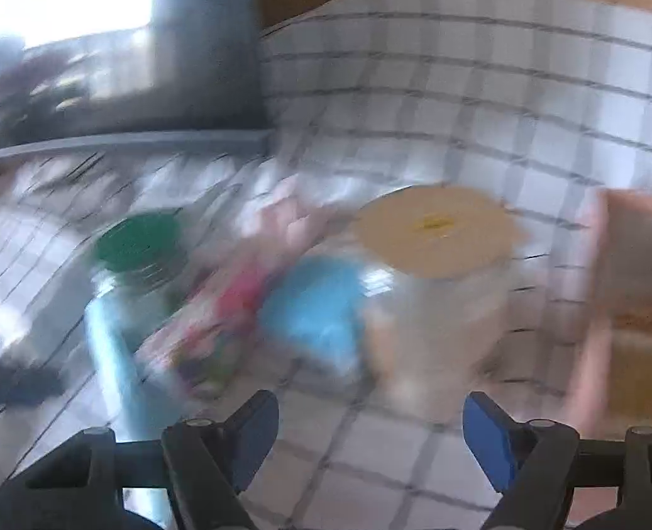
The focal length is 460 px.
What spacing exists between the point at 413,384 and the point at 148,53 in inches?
12.11

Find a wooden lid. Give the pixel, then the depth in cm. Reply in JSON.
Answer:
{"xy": [437, 235], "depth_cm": 18.9}

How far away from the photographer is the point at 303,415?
247mm

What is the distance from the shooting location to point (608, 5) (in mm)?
262

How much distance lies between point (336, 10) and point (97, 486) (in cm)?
40.3

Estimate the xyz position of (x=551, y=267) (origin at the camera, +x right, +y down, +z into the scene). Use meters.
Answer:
(0.156, 0.000, 0.302)

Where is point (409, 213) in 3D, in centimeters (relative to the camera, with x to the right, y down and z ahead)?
(3.6, -2.3, 20.4)

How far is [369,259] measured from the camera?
188 millimetres

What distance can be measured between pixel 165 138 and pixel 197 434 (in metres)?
0.322

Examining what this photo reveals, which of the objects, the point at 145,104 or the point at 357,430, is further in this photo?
the point at 145,104

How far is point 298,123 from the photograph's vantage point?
41.4 centimetres

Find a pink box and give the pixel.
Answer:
(614, 218)

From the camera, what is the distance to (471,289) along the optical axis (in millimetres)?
173

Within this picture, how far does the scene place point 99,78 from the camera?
1.205ft

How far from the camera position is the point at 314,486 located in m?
0.211

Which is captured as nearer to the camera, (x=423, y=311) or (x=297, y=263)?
(x=423, y=311)

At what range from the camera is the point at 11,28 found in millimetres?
396

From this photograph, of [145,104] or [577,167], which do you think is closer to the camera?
[577,167]

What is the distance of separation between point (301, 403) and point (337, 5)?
32.4 centimetres
